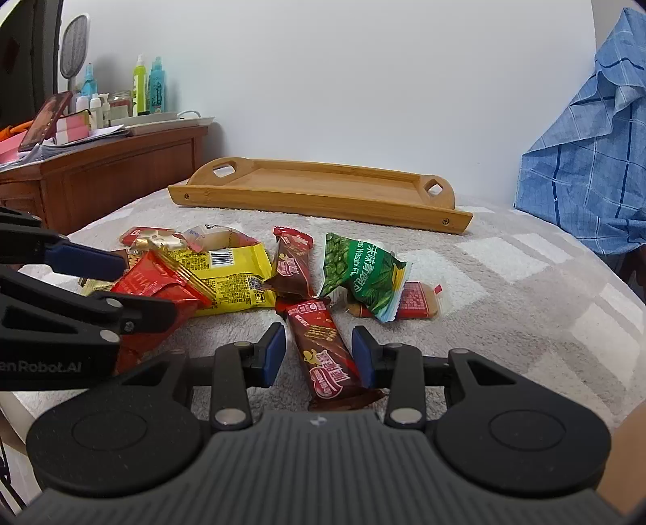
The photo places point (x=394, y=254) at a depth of 26.9 centimeters.
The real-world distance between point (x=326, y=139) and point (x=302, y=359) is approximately 65.4 centimeters.
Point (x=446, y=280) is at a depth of 23.4 centimeters.
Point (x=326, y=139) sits 70.6 centimeters from the camera.
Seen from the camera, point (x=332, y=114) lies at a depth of 67.5 centimeters.
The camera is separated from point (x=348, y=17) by 55.3 centimeters.
